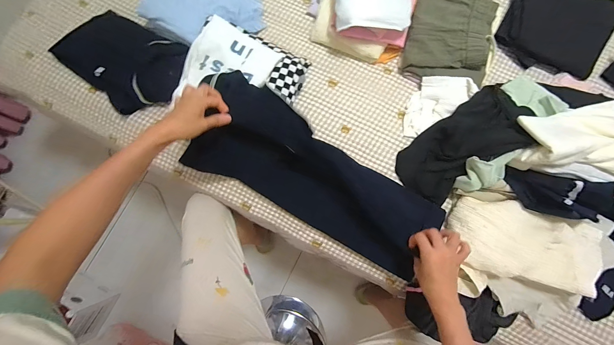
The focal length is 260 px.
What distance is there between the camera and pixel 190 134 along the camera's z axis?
459 millimetres

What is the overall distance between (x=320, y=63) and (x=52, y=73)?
709 millimetres

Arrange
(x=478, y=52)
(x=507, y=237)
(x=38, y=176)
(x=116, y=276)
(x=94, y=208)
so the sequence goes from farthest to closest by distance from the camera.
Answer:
1. (x=38, y=176)
2. (x=116, y=276)
3. (x=478, y=52)
4. (x=507, y=237)
5. (x=94, y=208)

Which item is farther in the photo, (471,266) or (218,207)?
(218,207)

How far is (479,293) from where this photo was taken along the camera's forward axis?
0.539 metres

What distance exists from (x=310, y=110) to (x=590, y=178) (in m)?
0.603

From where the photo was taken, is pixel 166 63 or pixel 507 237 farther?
pixel 166 63

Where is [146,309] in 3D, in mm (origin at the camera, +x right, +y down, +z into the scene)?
(-733, 626, 1185)

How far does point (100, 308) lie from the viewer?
3.368 feet

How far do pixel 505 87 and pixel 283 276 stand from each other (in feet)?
3.334

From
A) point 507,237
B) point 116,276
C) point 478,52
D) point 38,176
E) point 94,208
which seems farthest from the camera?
point 38,176

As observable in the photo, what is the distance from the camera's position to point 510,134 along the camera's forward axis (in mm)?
560

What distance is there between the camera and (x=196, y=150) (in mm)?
584

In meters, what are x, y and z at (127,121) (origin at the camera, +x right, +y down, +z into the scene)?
(-0.460, -0.132, 0.668)

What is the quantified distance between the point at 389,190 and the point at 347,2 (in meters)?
0.451

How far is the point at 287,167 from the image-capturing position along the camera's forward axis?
0.624 metres

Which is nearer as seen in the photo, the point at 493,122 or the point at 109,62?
the point at 493,122

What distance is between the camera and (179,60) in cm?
67.8

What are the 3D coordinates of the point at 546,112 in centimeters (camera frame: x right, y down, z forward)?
(54.0, -13.5, 58.7)

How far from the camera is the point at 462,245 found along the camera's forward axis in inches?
19.06

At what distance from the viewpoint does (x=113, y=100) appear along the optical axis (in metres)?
0.657

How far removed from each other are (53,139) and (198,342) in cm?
140.1

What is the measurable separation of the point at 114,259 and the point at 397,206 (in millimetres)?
1223
